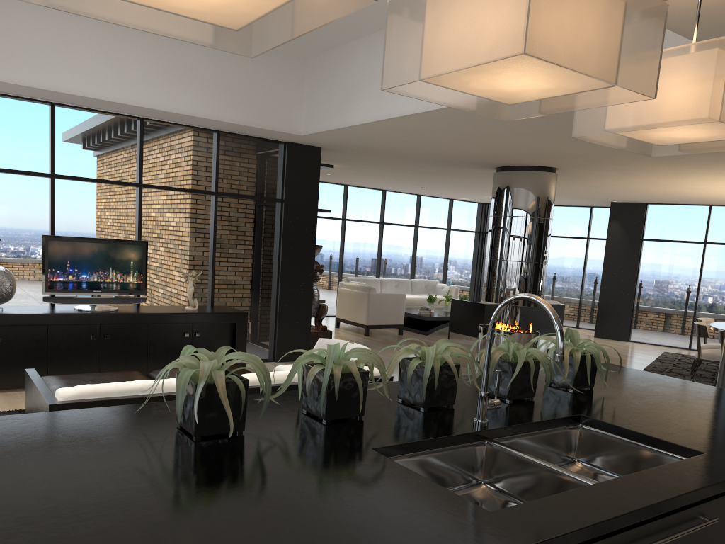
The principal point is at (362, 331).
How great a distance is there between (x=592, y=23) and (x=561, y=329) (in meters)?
0.75

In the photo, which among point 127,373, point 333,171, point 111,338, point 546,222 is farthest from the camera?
point 333,171

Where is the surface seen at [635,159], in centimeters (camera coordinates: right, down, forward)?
(307, -194, 703)

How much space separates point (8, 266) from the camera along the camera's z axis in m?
6.19

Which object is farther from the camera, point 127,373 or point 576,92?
point 127,373

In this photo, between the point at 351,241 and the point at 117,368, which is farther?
the point at 351,241

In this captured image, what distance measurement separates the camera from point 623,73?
1619 millimetres

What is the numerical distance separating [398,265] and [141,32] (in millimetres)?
8702

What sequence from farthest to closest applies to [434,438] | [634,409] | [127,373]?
[127,373] > [634,409] > [434,438]

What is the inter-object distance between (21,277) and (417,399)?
5594 mm

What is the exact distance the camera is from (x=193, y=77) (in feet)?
20.6

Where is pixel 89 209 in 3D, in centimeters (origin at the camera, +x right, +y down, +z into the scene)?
(-285, -128, 653)

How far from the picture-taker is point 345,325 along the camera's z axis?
11.9m

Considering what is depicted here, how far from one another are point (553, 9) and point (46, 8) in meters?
5.57

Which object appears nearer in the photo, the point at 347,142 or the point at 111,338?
the point at 111,338

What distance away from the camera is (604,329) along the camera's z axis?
12700 millimetres

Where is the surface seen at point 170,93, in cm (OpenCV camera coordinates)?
(-190, -236, 619)

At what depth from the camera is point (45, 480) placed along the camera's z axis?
1.28 m

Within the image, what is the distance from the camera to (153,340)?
642 cm

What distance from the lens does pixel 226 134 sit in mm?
7241

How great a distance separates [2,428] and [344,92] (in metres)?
5.52

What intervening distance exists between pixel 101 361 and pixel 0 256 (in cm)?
143

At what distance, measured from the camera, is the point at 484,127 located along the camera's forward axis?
584cm
